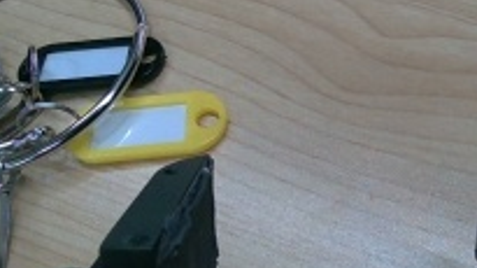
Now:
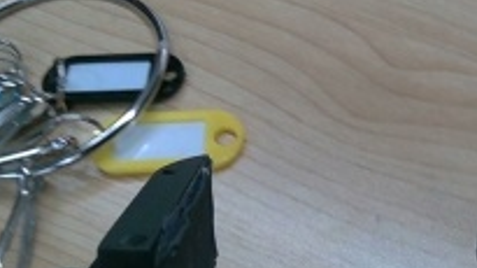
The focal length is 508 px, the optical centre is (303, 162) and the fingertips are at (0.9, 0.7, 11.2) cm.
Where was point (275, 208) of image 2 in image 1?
[262, 191]
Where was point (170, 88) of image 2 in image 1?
[149, 71]
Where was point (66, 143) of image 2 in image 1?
[42, 133]
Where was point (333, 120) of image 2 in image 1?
[321, 95]
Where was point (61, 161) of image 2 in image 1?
[37, 153]
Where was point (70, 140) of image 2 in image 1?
[47, 131]
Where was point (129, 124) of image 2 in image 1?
[105, 111]
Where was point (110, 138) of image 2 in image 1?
[86, 126]
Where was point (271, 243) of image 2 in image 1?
[257, 228]
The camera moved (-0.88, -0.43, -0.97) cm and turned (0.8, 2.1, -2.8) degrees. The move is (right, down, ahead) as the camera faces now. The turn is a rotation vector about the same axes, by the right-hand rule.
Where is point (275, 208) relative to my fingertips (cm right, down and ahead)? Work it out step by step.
In image 1: (262, 191)
Lens distortion: small
With the camera's turn undone = (262, 191) rotated by (-0.8, -2.1, 2.8) degrees = (242, 196)
Disparity in x = 242 - 275 = -33 px
Pixels from centre = 242 - 303 = -61 px
Depth = (focal length × move right - pixels from centre × move ahead) / disparity = (508 × (-0.88) - (-61) × (-0.97)) / (-33) = (-447.04 - 59.17) / (-33) = -506.21 / (-33) = 15.3 cm
Right of the camera = (x - centre x) × depth / focal length = (275 - 303) × 15.3 / 508 = -0.8 cm
Down from the camera = (y - centre y) × depth / focal length = (208 - 162) × 15.3 / 508 = 1.4 cm
From the fingertips = (right, down, depth) - fingertips = (-0.8, 1.4, 15.3) - (0.9, 0.7, 11.2) = (-1.7, 0.7, 4.1) cm
If I closed now, would that point be between the fingertips? no
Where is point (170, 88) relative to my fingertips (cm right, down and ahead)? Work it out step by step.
In image 1: (149, 71)
Lens distortion: small
With the camera's turn undone = (149, 71) rotated by (-0.8, -2.1, 2.8) degrees = (133, 69)
Disparity in x = 133 - 170 = -37 px
Pixels from centre = 133 - 303 = -170 px
Depth = (focal length × move right - pixels from centre × move ahead) / disparity = (508 × (-0.88) - (-170) × (-0.97)) / (-37) = (-447.04 - 164.9) / (-37) = -611.94 / (-37) = 16.5 cm
Right of the camera = (x - centre x) × depth / focal length = (170 - 303) × 16.5 / 508 = -4.3 cm
Down from the camera = (y - centre y) × depth / focal length = (88 - 162) × 16.5 / 508 = -2.4 cm
From the fingertips = (right, down, depth) - fingertips = (-4.3, -2.4, 16.5) - (0.9, 0.7, 11.2) = (-5.2, -3.1, 5.3) cm
If I closed now, would that point be between the fingertips? no
